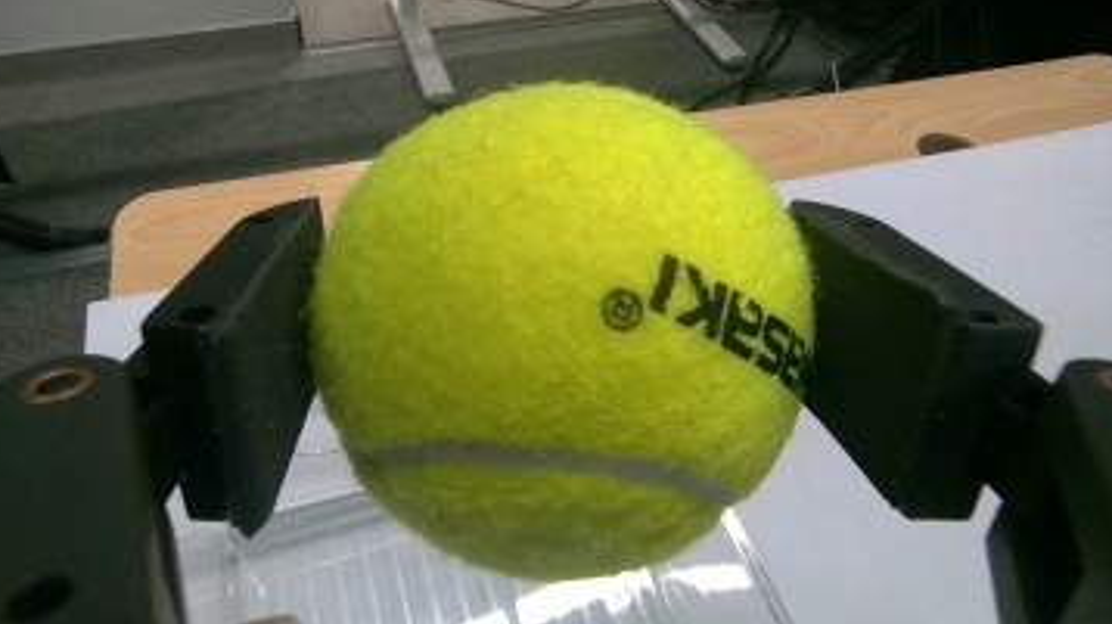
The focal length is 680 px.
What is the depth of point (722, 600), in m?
0.25
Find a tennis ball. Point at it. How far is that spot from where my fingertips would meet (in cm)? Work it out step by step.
Where the fingertips would meet: at (539, 275), depth ≈ 10.8 cm
Tennis ball: at (560, 305), depth ≈ 7.7 cm
Ahead = object depth - fingertip depth = 7.7 - 10.8 = -3.1 cm
Right of the fingertips ≈ 0.1 cm
Down from the fingertips ≈ 0.5 cm
Total distance = √(ahead² + right² + down²) = √((-3.1)² + 0.1² + 0.5²) = 3.1 cm
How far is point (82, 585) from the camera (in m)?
0.05
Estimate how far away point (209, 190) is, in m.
0.41
